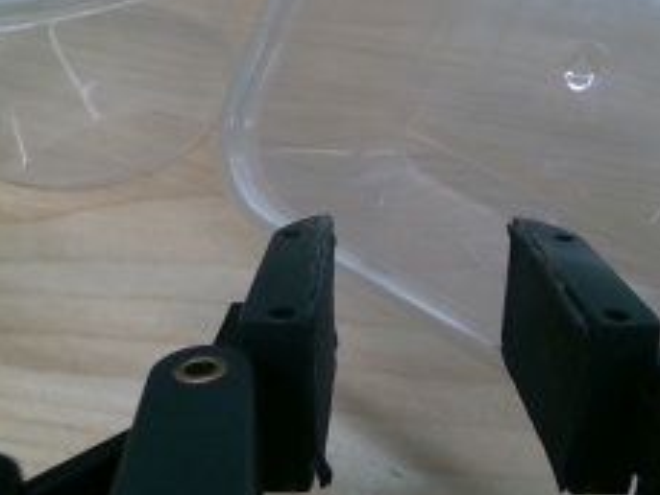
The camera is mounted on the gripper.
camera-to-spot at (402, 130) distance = 18.8cm
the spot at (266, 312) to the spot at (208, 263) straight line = 8.4cm
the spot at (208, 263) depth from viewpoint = 15.9cm
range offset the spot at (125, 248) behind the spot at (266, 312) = 8.3cm
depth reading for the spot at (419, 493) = 12.7cm
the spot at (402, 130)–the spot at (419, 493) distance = 10.5cm
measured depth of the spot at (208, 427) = 6.3cm
